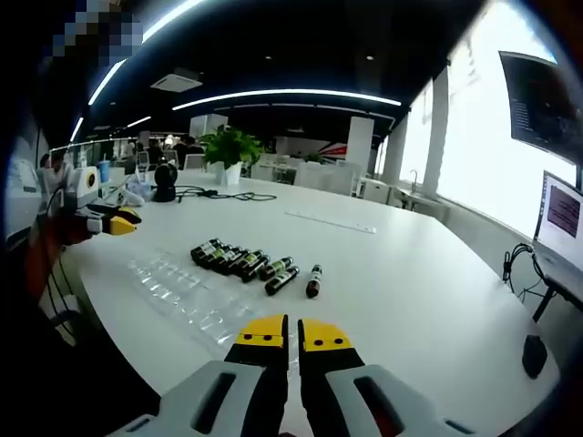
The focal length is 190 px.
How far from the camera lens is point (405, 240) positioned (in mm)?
538

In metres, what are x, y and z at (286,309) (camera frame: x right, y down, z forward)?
(-0.017, 0.108, 0.227)

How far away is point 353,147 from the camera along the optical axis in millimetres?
5092

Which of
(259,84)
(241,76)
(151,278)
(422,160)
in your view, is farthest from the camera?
(259,84)

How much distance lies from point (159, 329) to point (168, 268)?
130 mm

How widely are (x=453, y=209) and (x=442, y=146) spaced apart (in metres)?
0.969

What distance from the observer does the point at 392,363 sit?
150 millimetres

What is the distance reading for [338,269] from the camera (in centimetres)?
34.2

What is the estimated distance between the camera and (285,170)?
13.348 feet

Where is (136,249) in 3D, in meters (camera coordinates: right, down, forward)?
(-0.318, 0.050, 0.272)

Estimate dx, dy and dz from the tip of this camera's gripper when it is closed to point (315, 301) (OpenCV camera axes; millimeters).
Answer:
(10, 51, 121)

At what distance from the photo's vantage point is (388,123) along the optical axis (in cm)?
480.4

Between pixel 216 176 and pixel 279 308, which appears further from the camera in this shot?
pixel 216 176

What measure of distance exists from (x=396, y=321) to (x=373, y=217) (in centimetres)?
59.5

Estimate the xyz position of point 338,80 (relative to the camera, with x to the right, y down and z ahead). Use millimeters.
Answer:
(801, -3006, 3147)

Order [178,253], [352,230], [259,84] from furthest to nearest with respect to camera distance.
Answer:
[259,84], [352,230], [178,253]

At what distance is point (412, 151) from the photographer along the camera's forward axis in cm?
308.1

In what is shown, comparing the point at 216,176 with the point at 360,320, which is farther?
the point at 216,176

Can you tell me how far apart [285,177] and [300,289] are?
3.982 meters

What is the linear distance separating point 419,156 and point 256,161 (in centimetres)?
288.9

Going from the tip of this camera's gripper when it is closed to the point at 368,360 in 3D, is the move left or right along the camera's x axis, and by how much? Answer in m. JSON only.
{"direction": "right", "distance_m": 0.061}

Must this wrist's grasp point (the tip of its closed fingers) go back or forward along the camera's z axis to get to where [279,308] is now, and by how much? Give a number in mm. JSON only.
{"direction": "forward", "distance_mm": 102}

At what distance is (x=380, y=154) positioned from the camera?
17.969 feet

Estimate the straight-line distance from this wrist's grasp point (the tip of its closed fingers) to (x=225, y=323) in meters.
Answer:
0.125

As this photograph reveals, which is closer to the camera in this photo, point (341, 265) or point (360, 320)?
point (360, 320)

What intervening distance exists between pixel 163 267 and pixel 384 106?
17.523 feet

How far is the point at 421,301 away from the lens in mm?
257
